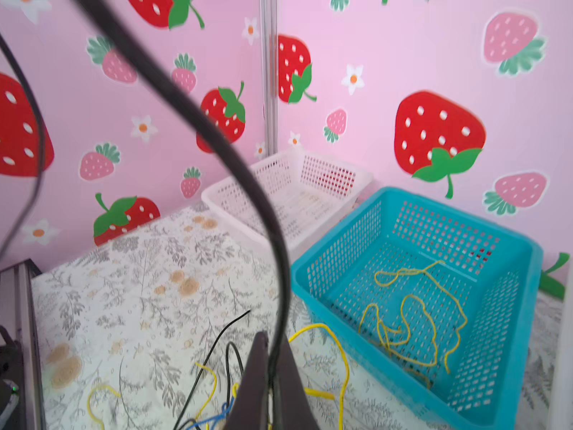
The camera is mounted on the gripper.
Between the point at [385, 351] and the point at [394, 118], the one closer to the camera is the point at [385, 351].
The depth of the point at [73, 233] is 0.546 m.
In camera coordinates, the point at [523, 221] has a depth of 0.485 m.
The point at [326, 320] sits 0.306 m from the camera.
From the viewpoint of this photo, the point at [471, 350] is 0.357 m away.
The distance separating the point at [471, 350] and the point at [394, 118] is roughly 0.444 m.
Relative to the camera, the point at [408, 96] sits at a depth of 0.534 m.
